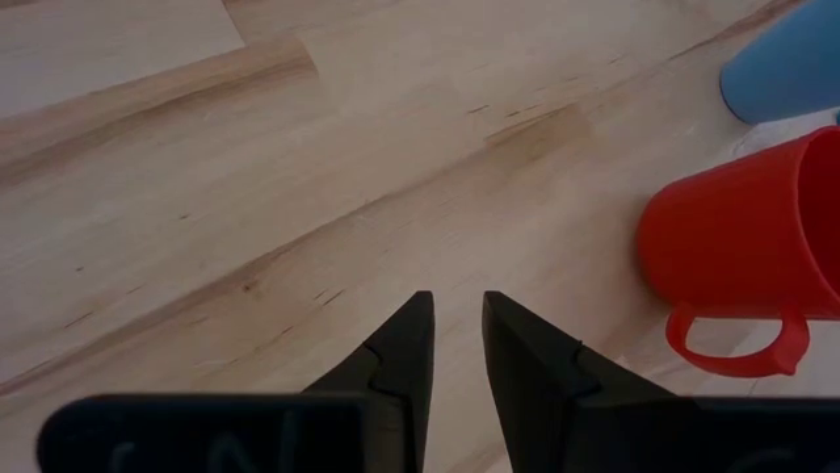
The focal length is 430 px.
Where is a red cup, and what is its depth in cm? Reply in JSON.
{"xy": [739, 235], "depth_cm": 18.9}
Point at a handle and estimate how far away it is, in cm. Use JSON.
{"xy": [775, 360], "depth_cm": 17.0}
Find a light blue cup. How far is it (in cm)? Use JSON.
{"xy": [780, 78], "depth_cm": 27.3}
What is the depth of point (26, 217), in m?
0.162
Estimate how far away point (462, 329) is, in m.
0.212
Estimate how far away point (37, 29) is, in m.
0.175
